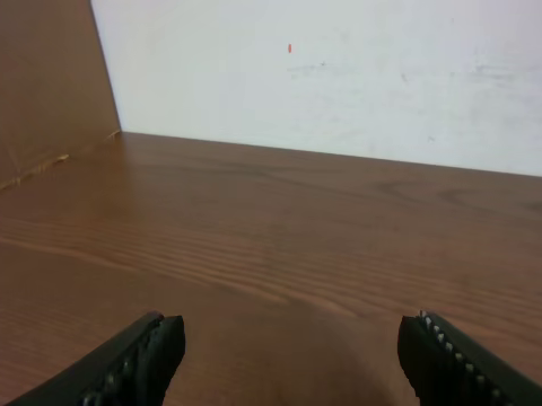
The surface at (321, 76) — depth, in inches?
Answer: Somewhere near 22.5 in.
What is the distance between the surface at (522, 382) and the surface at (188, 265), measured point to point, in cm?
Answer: About 35.4 cm.
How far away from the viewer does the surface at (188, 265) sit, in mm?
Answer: The depth is 387 mm.
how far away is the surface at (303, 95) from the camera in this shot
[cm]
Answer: That's 59.6 cm.
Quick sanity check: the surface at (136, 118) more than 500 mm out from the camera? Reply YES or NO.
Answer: YES
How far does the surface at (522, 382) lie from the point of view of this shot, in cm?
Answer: 5.9 cm.
